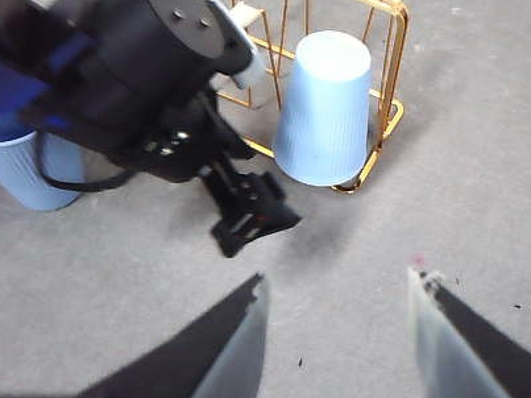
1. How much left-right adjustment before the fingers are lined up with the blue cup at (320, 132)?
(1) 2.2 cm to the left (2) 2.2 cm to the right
1
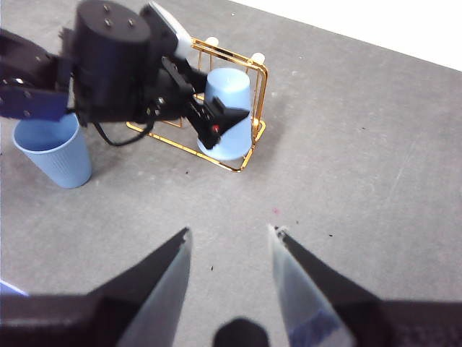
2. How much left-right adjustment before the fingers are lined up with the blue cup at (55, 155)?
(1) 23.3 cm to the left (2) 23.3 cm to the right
1
